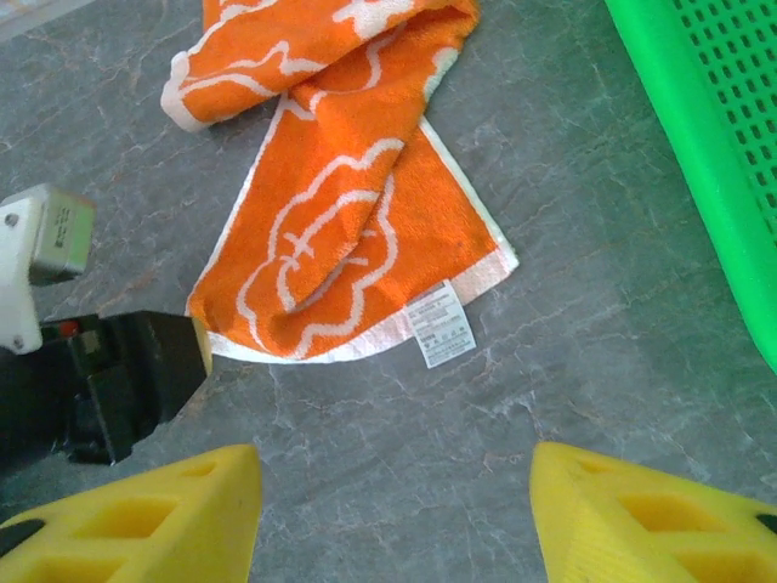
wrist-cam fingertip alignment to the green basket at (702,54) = 0.159 metres to the right, then 0.075 metres up
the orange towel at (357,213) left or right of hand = left
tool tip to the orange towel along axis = 0.199 metres
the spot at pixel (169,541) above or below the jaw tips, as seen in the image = below
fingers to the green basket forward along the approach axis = 0.202 metres
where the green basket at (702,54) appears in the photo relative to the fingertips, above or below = above
